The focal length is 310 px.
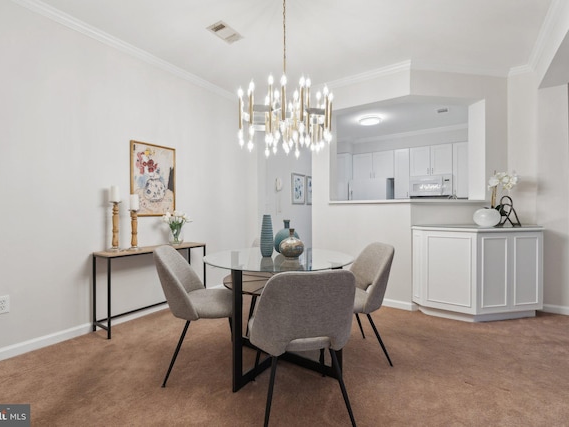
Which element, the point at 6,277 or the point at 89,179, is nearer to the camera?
the point at 6,277

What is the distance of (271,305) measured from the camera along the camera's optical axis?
1.35 meters

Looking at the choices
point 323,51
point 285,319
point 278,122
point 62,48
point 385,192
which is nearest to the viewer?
point 285,319

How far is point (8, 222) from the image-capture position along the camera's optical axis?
7.04ft

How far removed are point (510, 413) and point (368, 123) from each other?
13.9 feet

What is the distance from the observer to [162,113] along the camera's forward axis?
10.5ft

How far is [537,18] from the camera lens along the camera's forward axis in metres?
2.49

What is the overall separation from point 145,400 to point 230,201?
2.67 meters

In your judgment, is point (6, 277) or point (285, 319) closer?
point (285, 319)

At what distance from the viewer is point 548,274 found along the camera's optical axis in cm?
317

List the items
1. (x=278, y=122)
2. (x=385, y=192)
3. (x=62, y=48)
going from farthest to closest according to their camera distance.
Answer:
(x=385, y=192), (x=62, y=48), (x=278, y=122)

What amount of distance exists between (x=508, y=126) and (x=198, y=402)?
387 centimetres

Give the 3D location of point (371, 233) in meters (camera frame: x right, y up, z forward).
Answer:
(0.98, -0.23, 3.52)

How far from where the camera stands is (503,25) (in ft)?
8.49

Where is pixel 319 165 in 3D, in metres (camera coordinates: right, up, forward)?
(0.44, 0.60, 3.92)

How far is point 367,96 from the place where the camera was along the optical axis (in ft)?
11.6

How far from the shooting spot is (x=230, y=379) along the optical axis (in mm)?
1891

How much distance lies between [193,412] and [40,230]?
178cm

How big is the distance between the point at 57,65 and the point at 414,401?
3.36 m

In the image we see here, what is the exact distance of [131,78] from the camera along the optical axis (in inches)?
115

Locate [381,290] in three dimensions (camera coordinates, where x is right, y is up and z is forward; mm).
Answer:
(606, -482, 1955)

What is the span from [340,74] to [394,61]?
579 millimetres

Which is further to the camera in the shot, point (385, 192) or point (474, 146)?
point (385, 192)
